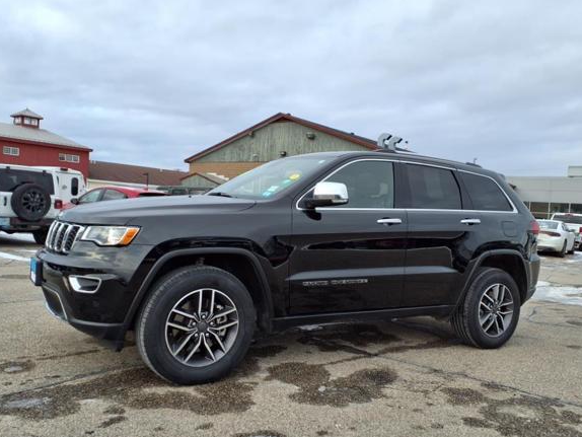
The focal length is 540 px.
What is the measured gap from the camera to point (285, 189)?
4.17 meters

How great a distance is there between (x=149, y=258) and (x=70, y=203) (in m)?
10.1

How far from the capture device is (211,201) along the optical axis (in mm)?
4004

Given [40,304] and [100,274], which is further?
[40,304]

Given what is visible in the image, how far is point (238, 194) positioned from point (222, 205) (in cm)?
66

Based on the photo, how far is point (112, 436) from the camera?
2.87m

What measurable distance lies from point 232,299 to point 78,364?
1325 millimetres

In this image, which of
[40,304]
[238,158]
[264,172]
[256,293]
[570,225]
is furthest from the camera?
[238,158]

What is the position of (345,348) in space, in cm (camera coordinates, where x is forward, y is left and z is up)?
(487, -49, -116)

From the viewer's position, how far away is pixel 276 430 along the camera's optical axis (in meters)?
3.06

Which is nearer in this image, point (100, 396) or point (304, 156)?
point (100, 396)

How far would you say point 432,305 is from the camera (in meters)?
4.79

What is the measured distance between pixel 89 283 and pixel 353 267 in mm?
1944

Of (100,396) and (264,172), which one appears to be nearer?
(100,396)

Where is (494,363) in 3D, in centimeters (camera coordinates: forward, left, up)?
(469, -175, -125)

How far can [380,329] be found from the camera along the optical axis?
5757 millimetres

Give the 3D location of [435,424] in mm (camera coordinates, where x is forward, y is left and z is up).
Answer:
(3269, -870, -1240)

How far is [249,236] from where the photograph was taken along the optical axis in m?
3.83

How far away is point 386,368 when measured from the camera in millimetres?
4321

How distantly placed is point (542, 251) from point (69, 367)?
1968 cm

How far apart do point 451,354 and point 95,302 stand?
10.3 ft

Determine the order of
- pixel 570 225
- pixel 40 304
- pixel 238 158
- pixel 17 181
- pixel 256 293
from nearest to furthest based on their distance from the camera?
1. pixel 256 293
2. pixel 40 304
3. pixel 17 181
4. pixel 570 225
5. pixel 238 158

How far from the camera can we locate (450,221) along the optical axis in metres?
4.84
